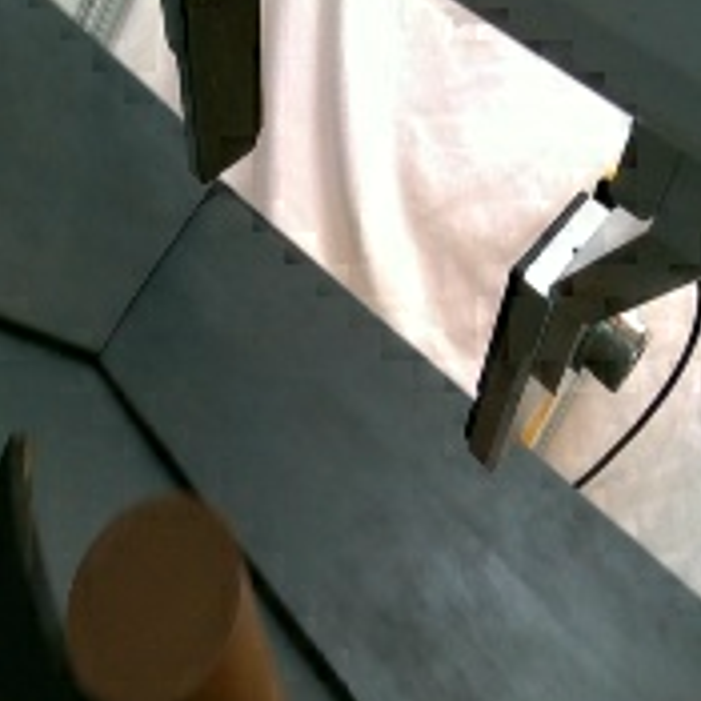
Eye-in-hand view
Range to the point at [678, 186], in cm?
9.5
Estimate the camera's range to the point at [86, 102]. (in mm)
497
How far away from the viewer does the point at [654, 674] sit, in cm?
36.1
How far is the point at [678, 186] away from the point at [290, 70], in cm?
69.5
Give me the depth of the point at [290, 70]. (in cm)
74.1
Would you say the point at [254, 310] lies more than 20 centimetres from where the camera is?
Yes
